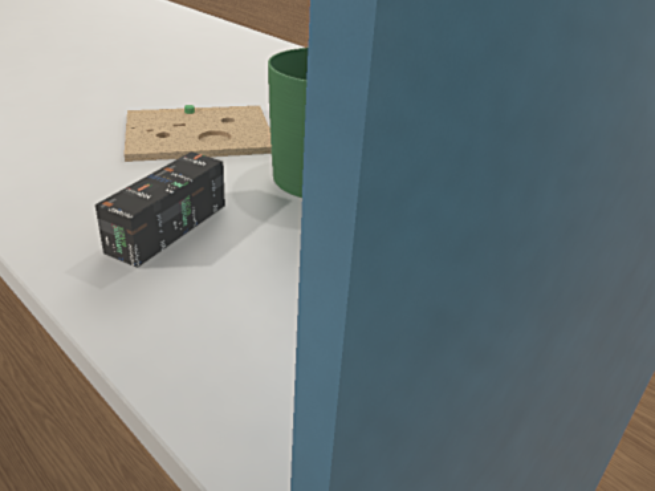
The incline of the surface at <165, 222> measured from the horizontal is 90°.
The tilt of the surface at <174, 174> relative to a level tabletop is 0°.
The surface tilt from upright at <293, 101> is 2°.
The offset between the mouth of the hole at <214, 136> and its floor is 0.3 inches.
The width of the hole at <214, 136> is 1.6 inches.
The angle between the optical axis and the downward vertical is 56°.
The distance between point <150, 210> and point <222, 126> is 11.2 inches.
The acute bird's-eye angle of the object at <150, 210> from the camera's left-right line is 62°.
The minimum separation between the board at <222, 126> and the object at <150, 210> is 3.7 inches.
